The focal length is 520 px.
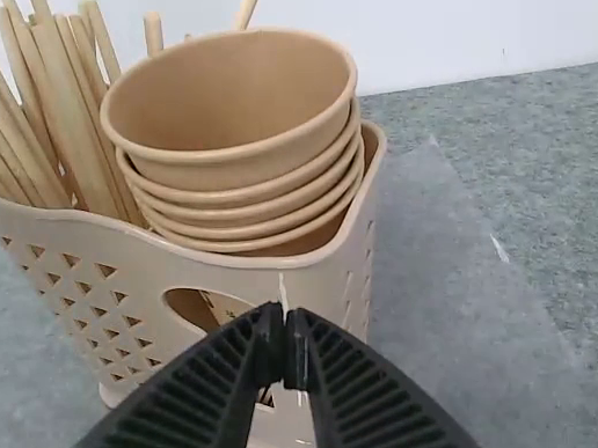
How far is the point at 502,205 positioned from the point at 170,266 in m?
0.288

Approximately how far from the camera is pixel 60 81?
0.196 metres

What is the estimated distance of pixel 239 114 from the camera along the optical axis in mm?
185

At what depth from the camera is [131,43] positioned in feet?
1.430

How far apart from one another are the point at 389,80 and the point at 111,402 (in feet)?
1.212

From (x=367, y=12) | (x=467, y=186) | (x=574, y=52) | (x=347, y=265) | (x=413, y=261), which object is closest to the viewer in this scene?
(x=347, y=265)

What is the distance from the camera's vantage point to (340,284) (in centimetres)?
16.1

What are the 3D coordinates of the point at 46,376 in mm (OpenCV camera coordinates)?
(-143, 87, 309)

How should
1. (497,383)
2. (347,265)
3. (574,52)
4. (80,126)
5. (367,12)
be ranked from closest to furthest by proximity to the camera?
1. (347,265)
2. (80,126)
3. (497,383)
4. (367,12)
5. (574,52)

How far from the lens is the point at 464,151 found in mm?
430

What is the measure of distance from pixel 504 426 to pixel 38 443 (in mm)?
241

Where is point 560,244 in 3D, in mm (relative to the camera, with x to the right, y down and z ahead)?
(178, 14, 350)

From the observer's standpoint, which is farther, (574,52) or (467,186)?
(574,52)

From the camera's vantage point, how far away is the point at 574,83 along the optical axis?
496 millimetres

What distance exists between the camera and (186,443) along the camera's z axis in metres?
0.085

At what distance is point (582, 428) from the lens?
26.4cm

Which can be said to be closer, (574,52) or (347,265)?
(347,265)

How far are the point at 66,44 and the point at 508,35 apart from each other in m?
0.435

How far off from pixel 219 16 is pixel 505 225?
0.922ft

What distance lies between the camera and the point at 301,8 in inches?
17.29

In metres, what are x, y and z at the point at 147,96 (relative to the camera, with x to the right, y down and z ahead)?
(-0.047, -0.040, 0.166)

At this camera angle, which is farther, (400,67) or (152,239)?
(400,67)

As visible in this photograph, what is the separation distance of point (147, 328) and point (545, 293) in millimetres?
244
